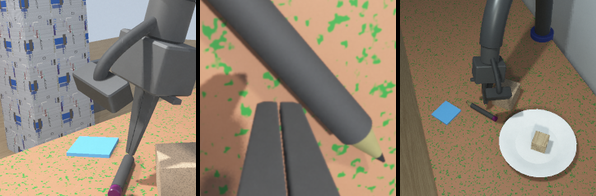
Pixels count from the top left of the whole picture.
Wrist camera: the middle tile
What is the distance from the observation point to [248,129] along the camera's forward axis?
0.149 metres

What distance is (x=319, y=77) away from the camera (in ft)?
0.431

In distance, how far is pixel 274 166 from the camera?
84 millimetres

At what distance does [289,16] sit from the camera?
134mm

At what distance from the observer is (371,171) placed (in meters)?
0.179

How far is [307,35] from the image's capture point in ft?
0.457

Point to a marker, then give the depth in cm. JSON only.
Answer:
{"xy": [272, 35], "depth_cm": 11.9}
